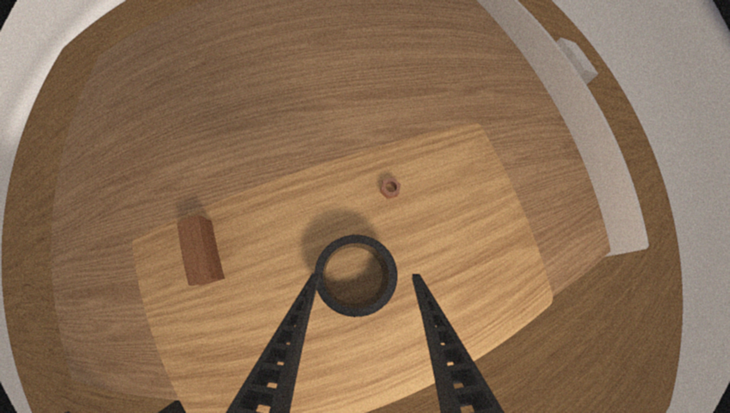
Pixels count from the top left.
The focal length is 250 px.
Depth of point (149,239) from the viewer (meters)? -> 0.300 m
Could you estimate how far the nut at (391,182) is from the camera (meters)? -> 0.356 m
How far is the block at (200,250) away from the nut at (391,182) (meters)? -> 0.277 m
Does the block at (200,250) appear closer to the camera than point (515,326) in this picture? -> yes
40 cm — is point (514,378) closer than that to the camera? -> no
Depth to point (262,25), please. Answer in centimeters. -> 43.8 cm
